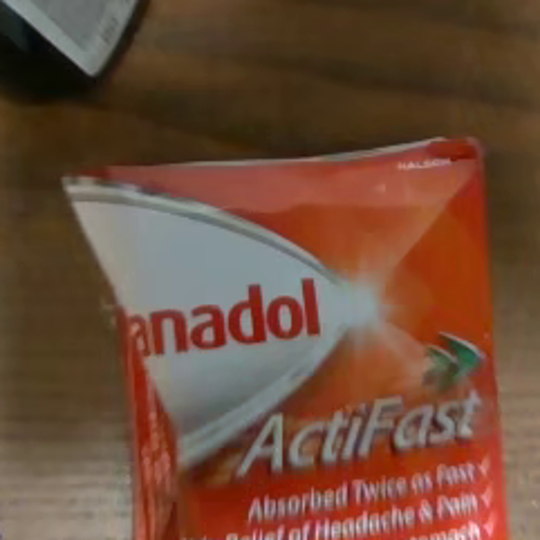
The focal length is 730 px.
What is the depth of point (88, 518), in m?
0.15
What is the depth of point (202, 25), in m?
0.15
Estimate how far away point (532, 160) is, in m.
0.15
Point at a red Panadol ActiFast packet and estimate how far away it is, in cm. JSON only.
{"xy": [296, 267], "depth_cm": 11.4}
